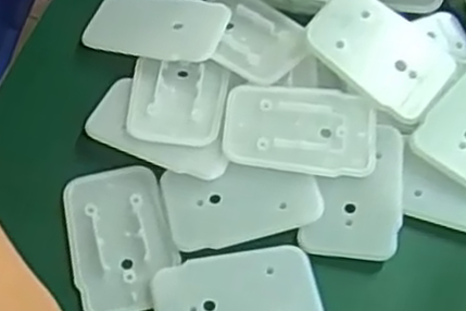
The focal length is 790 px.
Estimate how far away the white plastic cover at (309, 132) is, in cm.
35.9
